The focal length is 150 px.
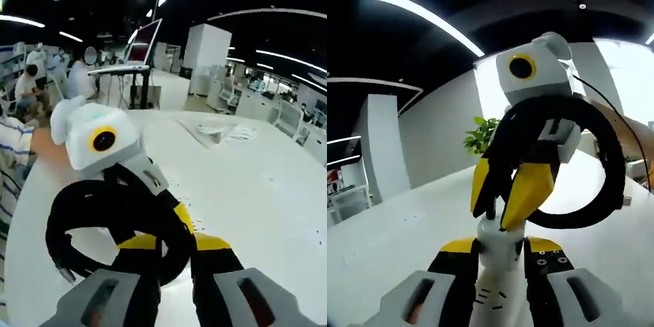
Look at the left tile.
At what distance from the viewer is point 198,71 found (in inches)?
150.72

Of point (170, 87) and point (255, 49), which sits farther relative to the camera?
point (255, 49)

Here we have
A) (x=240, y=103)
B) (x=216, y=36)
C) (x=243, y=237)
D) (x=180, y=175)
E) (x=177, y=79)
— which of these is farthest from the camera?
(x=216, y=36)

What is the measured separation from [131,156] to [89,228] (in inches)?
5.11

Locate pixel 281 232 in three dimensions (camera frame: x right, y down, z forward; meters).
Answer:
(0.233, 0.138, 0.223)

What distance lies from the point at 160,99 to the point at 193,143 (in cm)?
180.7

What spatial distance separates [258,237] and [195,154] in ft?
0.84

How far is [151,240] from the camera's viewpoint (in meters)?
0.09

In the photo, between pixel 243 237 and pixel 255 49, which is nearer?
pixel 243 237

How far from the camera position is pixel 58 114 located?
12.8 centimetres

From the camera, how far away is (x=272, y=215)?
256 millimetres

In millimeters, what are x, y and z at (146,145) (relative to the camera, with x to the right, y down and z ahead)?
(-46, -47, 407)

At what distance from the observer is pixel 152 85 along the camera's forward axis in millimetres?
1893

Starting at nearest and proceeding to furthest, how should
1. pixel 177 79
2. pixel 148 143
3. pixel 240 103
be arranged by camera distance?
1. pixel 148 143
2. pixel 177 79
3. pixel 240 103

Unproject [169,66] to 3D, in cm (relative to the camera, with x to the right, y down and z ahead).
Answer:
(14.2, -327.7, 455.9)

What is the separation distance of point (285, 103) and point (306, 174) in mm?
1932

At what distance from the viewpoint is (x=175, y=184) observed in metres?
0.30

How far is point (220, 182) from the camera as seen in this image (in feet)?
1.07

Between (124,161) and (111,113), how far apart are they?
2.49 inches

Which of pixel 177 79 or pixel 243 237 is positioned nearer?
pixel 243 237

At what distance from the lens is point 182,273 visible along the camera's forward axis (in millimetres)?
170

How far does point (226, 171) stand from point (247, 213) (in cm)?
12.8

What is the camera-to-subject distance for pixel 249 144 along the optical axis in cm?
49.1
